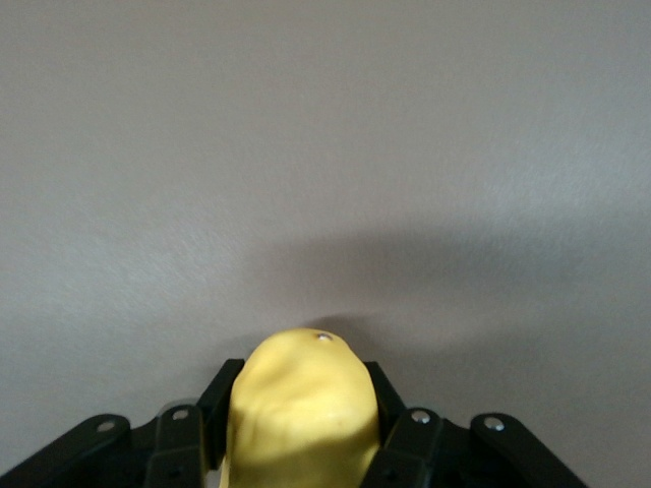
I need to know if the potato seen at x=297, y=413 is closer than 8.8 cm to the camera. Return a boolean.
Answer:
False
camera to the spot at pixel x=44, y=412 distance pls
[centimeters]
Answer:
Looks like 16.8 cm.
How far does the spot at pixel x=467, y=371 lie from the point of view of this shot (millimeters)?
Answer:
Estimated at 170 mm.
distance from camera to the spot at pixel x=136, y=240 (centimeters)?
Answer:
I'd estimate 17.4 cm.
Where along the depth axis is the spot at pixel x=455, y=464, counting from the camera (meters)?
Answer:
Around 0.104 m.
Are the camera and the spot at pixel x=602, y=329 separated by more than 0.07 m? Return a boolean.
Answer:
True
